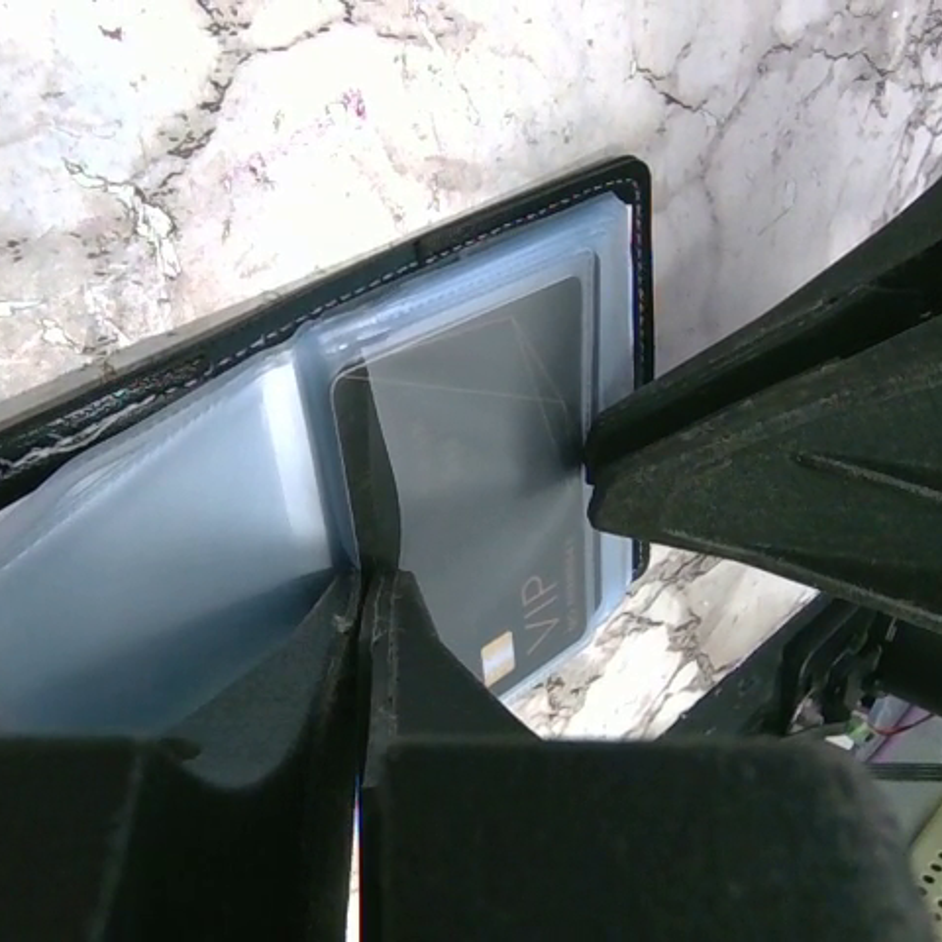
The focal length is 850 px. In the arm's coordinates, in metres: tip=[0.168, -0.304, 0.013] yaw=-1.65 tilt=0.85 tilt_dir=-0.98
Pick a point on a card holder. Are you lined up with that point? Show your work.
Card holder: pixel (40, 589)
Going straight down, the gripper lands at: (345, 574)
Gap right in the picture ≈ -0.053 m
Gap up in the picture ≈ 0.019 m
Picture right, in the arm's axes = (cos(yaw), sin(yaw)) = (cos(-1.65), sin(-1.65)) = (-0.079, -0.997)
Picture up, in the arm's axes = (-sin(yaw), cos(yaw)) = (0.997, -0.079)
Move = gap right * picture right + gap up * picture up = -0.053 * (-0.079, -0.997) + 0.019 * (0.997, -0.079) = (0.023, 0.051) m
Goal = tip + move = (0.168, -0.304) + (0.023, 0.051) = (0.191, -0.253) m
Length of the move = sqrt(0.023^2 + 0.051^2) = 0.056 m
Lined up (within 0.02 m)? 0.056 >= 0.02, so no
